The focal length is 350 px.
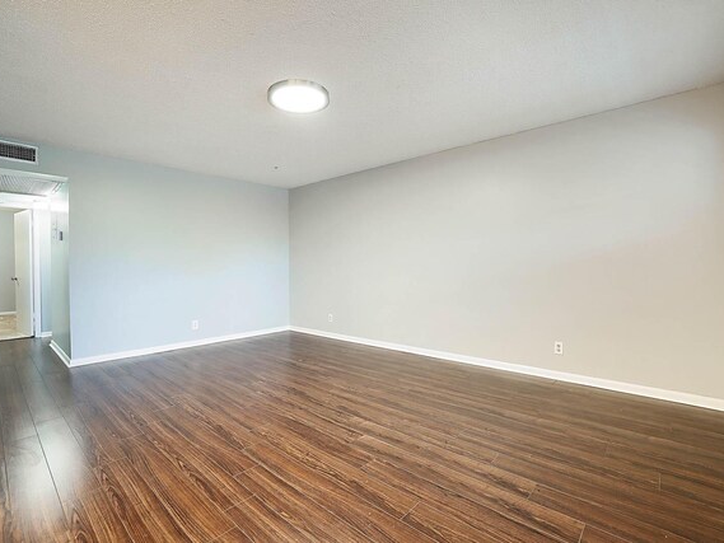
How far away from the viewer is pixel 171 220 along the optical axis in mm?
4666

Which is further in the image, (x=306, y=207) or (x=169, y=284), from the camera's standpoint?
(x=306, y=207)

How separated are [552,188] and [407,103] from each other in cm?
173

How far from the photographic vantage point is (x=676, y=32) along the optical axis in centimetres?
215

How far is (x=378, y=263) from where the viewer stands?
4980 millimetres

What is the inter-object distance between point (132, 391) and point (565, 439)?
356 centimetres

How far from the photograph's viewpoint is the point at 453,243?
13.9 ft

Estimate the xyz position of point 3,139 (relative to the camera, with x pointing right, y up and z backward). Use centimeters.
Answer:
(-362, 133, -335)

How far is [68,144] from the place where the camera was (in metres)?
3.63

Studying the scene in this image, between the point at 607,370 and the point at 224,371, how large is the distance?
3.76 meters

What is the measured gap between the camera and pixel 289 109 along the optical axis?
284 centimetres

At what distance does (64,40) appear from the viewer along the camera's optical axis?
77.1 inches

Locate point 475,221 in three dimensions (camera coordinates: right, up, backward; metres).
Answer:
(1.29, 0.57, -4.05)

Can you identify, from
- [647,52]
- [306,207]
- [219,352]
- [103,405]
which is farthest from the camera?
[306,207]

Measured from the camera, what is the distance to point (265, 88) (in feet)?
8.57

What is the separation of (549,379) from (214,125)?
4082mm

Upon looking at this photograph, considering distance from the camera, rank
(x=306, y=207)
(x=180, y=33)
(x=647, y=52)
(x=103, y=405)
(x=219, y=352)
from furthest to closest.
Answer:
(x=306, y=207) → (x=219, y=352) → (x=103, y=405) → (x=647, y=52) → (x=180, y=33)

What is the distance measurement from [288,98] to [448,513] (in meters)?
2.83

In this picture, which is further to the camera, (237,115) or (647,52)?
(237,115)

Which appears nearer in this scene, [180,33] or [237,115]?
[180,33]

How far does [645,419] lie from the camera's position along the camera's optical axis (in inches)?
105

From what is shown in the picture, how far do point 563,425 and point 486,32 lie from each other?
265 cm

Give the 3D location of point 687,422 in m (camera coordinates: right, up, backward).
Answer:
(2.33, -1.08, -2.60)
